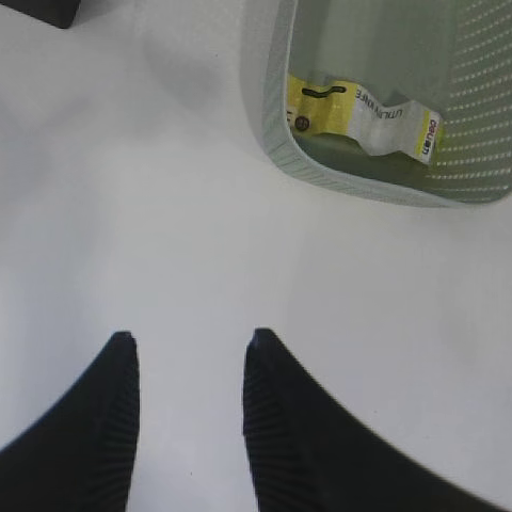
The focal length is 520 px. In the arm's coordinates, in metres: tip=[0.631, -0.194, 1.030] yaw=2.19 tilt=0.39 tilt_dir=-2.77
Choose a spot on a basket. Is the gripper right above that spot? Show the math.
Basket: pixel (277, 128)
Going straight down, the gripper lands at: (147, 256)
Gap right in the picture ~ 0.072 m
Gap up in the picture ~ 0.078 m
Picture right, in the arm's axes = (cos(yaw), sin(yaw)) = (cos(2.19), sin(2.19)) = (-0.580, 0.814)
Picture up, in the arm's axes = (-sin(yaw), cos(yaw)) = (-0.814, -0.580)
Move = gap right * picture right + gap up * picture up = 0.072 * (-0.580, 0.814) + 0.078 * (-0.814, -0.580) = (-0.105, 0.013) m
Target = tip + move = (0.631, -0.194) + (-0.105, 0.013) = (0.526, -0.181) m
Length of the move = sqrt((-0.105)**2 + 0.013**2) = 0.106 m
Lined up (within 0.02 m)? 0.106 >= 0.02, so no
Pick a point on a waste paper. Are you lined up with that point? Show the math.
Waste paper: pixel (363, 112)
Going straight down, the gripper lands at: (147, 256)
Gap right in the picture ~ 0.146 m
Gap up in the picture ~ 0.097 m
Picture right, in the arm's axes = (cos(yaw), sin(yaw)) = (cos(2.19), sin(2.19)) = (-0.580, 0.814)
Picture up, in the arm's axes = (-sin(yaw), cos(yaw)) = (-0.814, -0.580)
Move = gap right * picture right + gap up * picture up = 0.146 * (-0.580, 0.814) + 0.097 * (-0.814, -0.580) = (-0.164, 0.063) m
Target = tip + move = (0.631, -0.194) + (-0.164, 0.063) = (0.467, -0.131) m
Length of the move = sqrt((-0.164)**2 + 0.063**2) = 0.176 m
Lined up (within 0.02 m)? 0.176 >= 0.02, so no
